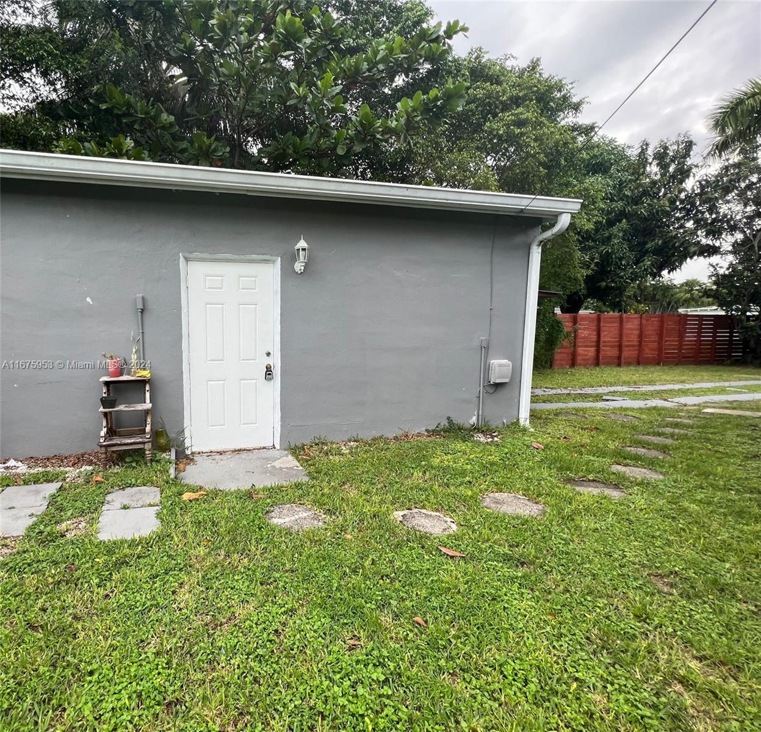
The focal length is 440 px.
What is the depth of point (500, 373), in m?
5.207
